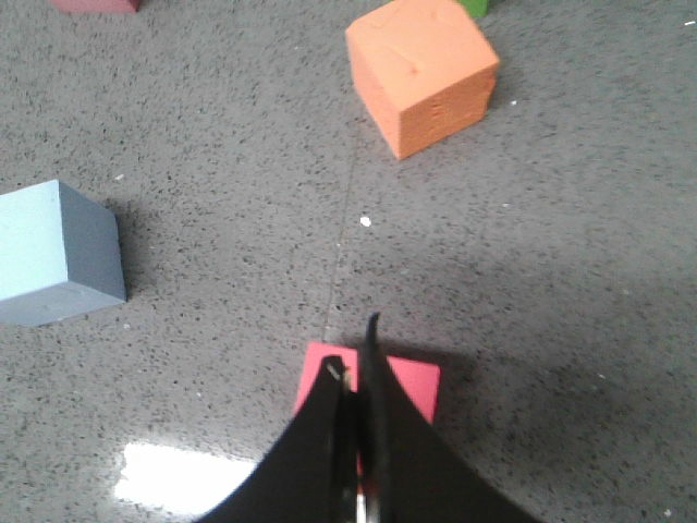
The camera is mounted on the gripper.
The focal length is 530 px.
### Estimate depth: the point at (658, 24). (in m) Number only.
0.350

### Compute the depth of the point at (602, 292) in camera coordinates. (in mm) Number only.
305

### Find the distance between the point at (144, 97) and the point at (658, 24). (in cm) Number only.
34.6

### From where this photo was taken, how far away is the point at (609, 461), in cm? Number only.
27.9

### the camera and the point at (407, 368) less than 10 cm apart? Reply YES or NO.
NO

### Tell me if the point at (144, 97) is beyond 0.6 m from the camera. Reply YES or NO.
NO

